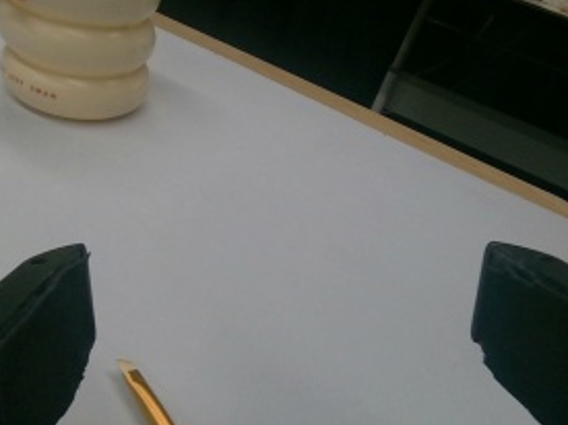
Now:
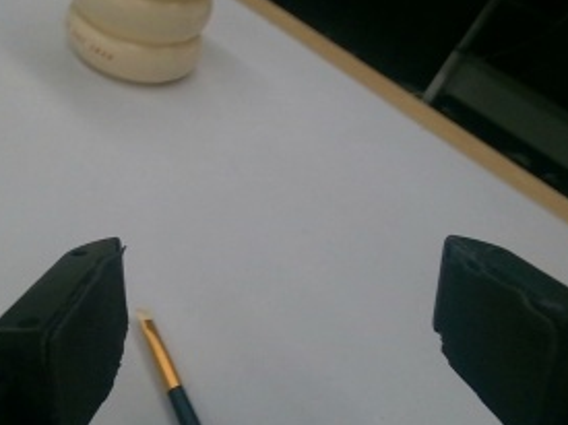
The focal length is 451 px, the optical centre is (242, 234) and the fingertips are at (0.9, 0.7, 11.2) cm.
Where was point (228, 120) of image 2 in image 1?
[189, 148]
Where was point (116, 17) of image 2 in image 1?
[55, 52]
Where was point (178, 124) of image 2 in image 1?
[136, 157]
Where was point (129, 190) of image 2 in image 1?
[89, 229]
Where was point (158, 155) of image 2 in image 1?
[118, 190]
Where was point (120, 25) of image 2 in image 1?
[60, 61]
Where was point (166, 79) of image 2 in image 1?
[117, 114]
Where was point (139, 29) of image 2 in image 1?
[81, 64]
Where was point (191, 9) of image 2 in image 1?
[133, 37]
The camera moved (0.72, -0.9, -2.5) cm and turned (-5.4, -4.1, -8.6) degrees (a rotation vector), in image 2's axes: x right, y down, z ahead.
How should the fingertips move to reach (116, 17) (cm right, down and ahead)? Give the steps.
In image 1: (55, 52)
Lens distortion: small
Corrected for the turn = (55, 52) rotated by (5.4, 4.1, 8.6) degrees = (117, -19)
Shift in y = -19 − 17 = -36 px
Pixels from centre = -19 − 234 = -253 px
Depth = (focal length × move down − pixels from centre × move ahead) ÷ shift = (451 × (-0.9) − (-253) × (-2.5)) ÷ (-36) = (-405.9 − 632.5) ÷ (-36) = -1038.4 ÷ (-36) = 28.8 cm
Right of the camera ≈ -8.1 cm
Down from the camera ≈ -14.1 cm
From the fingertips = (right, down, depth) − fingertips = (-8.1, -14.1, 28.8) − (0.9, 0.7, 11.2) = (-9.0, -14.8, 17.6) cm
Would closing now pinch that exact spot? no
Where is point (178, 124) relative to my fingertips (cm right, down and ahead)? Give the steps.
In image 1: (136, 157)
Lens distortion: small
Corrected for the turn = (136, 157) rotated by (5.4, 4.1, 8.6) degrees = (183, 101)
Shift in y = 101 − 124 = -23 px
Pixels from centre = 101 − 234 = -133 px
Depth = (focal length × move down − pixels from centre × move ahead) ÷ shift = (451 × (-0.9) − (-133) × (-2.5)) ÷ (-23) = (-405.9 − 332.5) ÷ (-23) = -738.4 ÷ (-23) = 32.1 cm
Right of the camera = (x − centre x) × depth ÷ focal length = (178 − 242) × 32.1 ÷ 451 = -4.6 cm
Down from the camera = (y − centre y) × depth ÷ focal length = (124 − 234) × 32.1 ÷ 451 = -7.8 cm
From the fingertips = (right, down, depth) − fingertips = (-4.6, -7.8, 32.1) − (0.9, 0.7, 11.2) = (-5.5, -8.5, 20.9) cm
Would closing now pinch that exact spot? no
